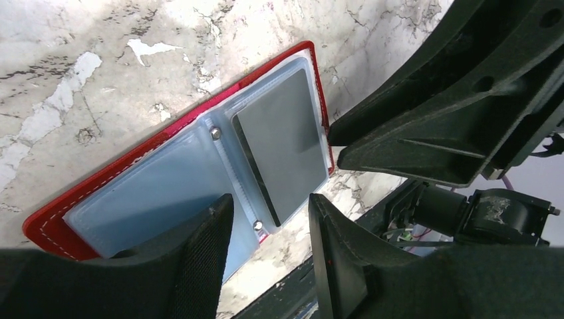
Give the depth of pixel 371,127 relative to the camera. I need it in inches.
About 7.2 inches.
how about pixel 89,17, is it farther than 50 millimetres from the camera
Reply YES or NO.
YES
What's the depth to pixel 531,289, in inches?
It's about 1.2 inches away.
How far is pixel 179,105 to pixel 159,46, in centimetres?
Looks like 2.5 centimetres.
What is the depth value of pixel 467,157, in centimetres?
I'd say 17.1 centimetres.
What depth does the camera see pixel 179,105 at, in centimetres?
12.7 centimetres from the camera.
